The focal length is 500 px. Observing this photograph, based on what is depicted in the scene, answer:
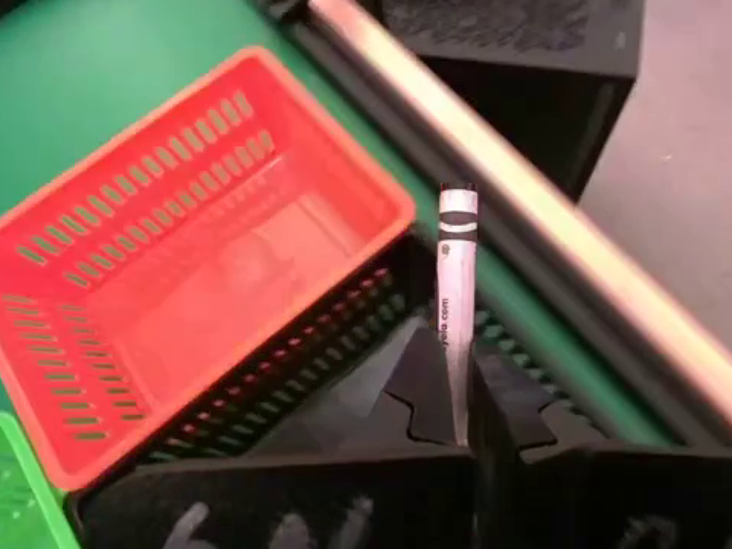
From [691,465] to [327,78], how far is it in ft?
0.907

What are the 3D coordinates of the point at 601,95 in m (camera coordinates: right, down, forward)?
(0.293, -0.223, 0.589)

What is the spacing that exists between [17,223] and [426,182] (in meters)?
0.175

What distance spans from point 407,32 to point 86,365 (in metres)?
0.567

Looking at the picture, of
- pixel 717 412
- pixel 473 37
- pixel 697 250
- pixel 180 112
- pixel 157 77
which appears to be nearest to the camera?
pixel 717 412

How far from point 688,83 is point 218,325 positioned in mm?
1329

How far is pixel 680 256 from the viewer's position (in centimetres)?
98.4

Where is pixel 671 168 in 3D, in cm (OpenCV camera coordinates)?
(69.5, -24.1, 106.0)

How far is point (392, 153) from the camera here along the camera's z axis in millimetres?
251

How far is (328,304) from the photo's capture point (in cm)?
18.3

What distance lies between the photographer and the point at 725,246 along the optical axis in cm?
97.0

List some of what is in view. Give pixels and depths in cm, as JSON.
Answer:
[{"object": "grey-white crayon", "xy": [449, 290], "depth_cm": 10.8}]

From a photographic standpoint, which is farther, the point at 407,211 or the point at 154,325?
the point at 154,325

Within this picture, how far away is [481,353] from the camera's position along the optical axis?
0.092 m

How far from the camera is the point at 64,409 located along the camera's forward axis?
0.623 feet

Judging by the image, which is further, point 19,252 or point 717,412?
point 19,252

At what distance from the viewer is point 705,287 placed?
951 mm

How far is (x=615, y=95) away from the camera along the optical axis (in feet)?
1.911
